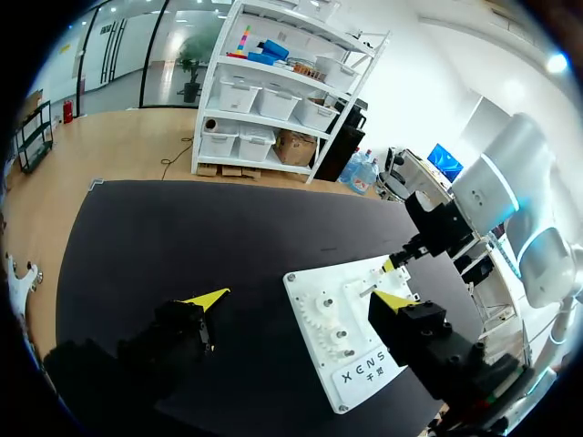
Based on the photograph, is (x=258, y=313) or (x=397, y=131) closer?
(x=258, y=313)

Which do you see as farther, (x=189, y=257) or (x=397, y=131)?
(x=397, y=131)

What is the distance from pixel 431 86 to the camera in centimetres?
175.5

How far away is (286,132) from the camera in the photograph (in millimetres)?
1534

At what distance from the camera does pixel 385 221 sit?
23.02 inches

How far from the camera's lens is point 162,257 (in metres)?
0.229

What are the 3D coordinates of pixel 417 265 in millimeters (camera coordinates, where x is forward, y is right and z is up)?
(500, 360, -131)

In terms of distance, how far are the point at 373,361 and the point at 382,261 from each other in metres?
0.243

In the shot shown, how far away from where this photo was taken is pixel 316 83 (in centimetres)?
110.7

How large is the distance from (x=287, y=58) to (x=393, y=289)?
1.510 meters

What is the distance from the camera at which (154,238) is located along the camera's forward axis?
23.8 cm

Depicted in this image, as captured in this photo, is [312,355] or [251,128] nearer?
[312,355]

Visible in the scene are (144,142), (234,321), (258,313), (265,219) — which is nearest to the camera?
(234,321)

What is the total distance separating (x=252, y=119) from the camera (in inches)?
46.31

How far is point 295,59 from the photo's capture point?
104.1cm

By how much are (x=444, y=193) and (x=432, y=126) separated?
3.821 ft

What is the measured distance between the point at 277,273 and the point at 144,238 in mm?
229

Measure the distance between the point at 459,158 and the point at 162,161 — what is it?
436.1cm

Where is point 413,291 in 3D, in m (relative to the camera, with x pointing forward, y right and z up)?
(0.409, 0.290, -0.178)

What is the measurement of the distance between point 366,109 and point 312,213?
172.9 centimetres

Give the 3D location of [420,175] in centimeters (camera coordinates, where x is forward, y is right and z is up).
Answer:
(244.2, 182.3, 72.0)

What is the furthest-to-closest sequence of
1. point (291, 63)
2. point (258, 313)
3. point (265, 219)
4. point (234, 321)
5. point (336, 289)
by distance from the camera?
1. point (291, 63)
2. point (265, 219)
3. point (336, 289)
4. point (258, 313)
5. point (234, 321)

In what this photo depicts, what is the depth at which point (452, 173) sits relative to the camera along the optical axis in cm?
237.3
